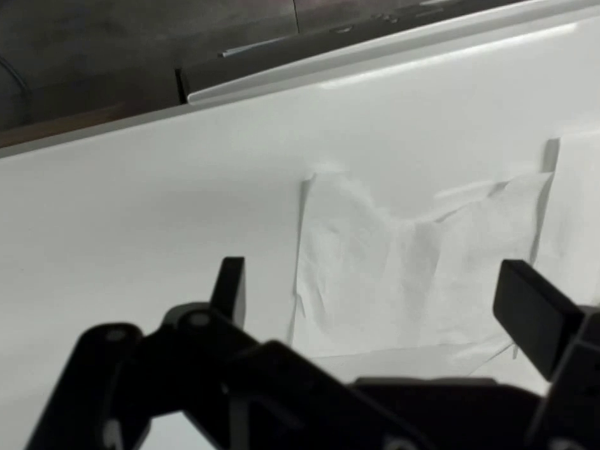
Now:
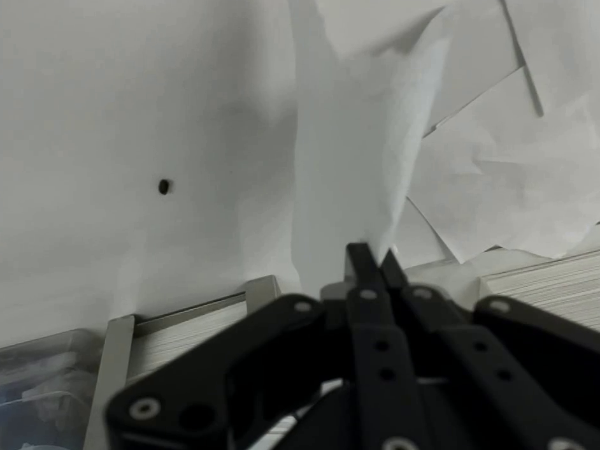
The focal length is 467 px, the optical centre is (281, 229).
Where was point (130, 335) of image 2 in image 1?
out of view
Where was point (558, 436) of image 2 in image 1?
on the gripper
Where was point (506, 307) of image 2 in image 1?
on the gripper
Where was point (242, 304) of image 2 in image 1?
out of view
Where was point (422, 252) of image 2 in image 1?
out of view
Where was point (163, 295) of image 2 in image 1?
out of view
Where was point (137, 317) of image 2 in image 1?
out of view
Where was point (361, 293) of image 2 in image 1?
on the gripper
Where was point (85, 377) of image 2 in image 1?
out of view
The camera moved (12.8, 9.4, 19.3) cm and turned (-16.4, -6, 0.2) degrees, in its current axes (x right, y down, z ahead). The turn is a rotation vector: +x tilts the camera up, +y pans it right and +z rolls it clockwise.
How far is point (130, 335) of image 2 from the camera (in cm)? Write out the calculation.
Match in image 1: out of view, so can't triangulate
Depth ≈ 36.6 cm
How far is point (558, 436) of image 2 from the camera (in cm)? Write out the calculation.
Match in image 1: it moves with the camera, so can't triangulate
Depth ≈ 7.1 cm
